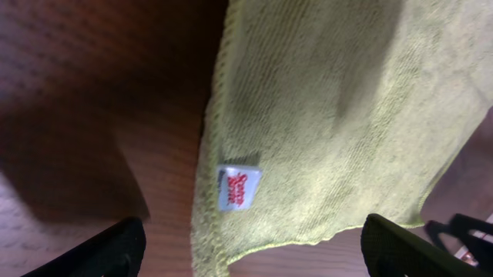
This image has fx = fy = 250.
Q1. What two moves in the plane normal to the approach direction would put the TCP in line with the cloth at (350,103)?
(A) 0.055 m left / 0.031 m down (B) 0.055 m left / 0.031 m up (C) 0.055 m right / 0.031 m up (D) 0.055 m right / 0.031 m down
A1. (C)

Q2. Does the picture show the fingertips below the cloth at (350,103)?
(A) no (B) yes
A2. (B)

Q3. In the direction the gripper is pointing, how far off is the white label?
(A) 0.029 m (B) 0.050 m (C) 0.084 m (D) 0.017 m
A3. (D)

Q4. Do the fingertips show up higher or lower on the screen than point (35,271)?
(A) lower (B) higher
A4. (B)

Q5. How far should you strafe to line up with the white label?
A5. 0.003 m left

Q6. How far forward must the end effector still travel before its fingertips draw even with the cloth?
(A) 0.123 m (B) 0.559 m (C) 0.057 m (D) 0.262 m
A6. (C)

